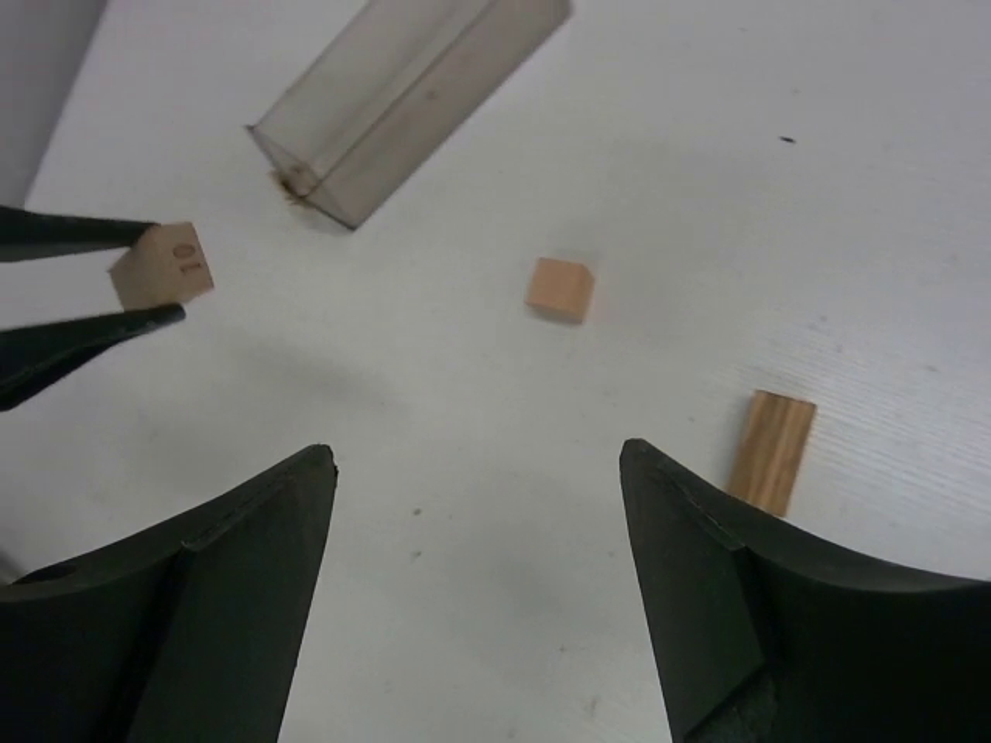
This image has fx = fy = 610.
**Does moving the small pale block @ column 562, row 285 leftward, as the camera sees it, eat into the gap between it and the wood block @ column 779, row 421?
A: no
B: yes**
A: no

**If the photo is trimmed a little at a time from the bottom, which of the small pale block @ column 562, row 285 or the wood block @ column 779, row 421 gets cut off first?
A: the small pale block
B: the wood block**
B: the wood block

**For someone facing the lens head-on, which arm, right or left, would have to reach across their body to touch the wood block @ column 779, row 421?
A: right
B: left**
A: right

**Treating the picture as a map oriented with south at the top, which is further south: the wood block @ column 779, row 421 or the small pale block @ column 562, row 285?
A: the wood block
B: the small pale block**
B: the small pale block

